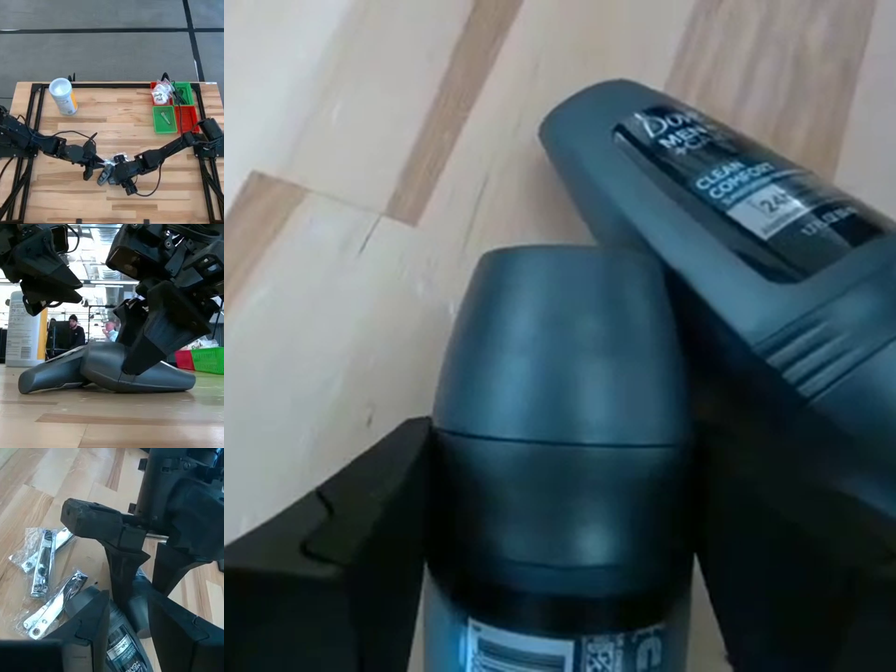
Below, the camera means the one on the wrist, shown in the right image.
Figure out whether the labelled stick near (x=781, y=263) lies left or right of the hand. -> Right.
